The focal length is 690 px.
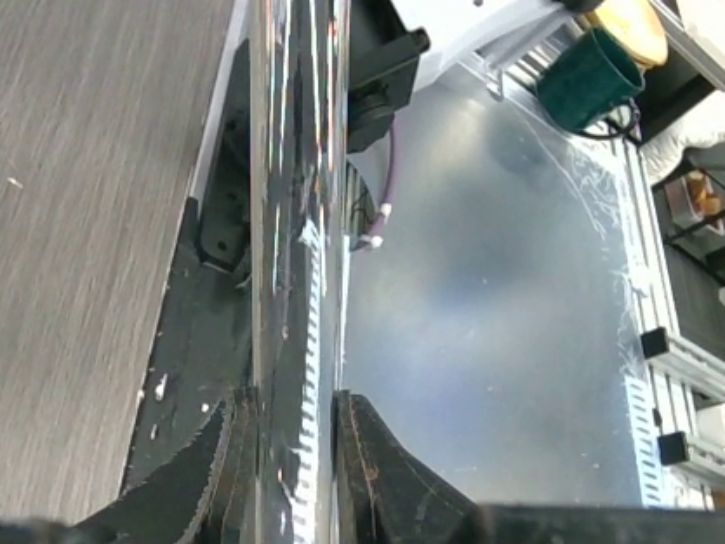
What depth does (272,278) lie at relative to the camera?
0.456 feet

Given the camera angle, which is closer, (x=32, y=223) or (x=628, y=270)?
(x=32, y=223)

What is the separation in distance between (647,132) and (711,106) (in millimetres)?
156

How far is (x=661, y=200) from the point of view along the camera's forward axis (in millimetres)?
3266

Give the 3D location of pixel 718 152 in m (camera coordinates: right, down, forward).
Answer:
(0.856, -0.286, 1.724)

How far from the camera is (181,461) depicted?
0.310ft

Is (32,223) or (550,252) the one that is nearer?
(32,223)

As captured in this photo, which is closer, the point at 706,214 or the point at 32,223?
the point at 32,223

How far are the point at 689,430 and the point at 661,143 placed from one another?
1.019 meters

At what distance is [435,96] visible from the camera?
0.675m

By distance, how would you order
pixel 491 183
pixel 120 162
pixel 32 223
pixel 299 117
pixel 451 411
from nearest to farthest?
pixel 299 117 → pixel 32 223 → pixel 120 162 → pixel 451 411 → pixel 491 183

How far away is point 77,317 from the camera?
35.2 centimetres

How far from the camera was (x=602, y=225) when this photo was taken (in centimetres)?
79.2

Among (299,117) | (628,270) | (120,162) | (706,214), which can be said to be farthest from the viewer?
(706,214)

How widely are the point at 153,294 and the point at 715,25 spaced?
4.154 feet

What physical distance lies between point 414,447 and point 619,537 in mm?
447

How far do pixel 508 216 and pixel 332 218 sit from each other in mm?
551

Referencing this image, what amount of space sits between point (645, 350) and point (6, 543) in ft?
2.513

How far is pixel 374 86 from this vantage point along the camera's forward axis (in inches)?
14.77

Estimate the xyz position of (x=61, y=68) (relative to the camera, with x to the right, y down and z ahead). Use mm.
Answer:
(-185, -125, 414)

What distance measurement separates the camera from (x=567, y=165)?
796 mm

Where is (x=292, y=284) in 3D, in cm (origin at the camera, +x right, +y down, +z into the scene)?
(-1.4, 0.3, 13.8)

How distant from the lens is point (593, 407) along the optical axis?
24.71 inches
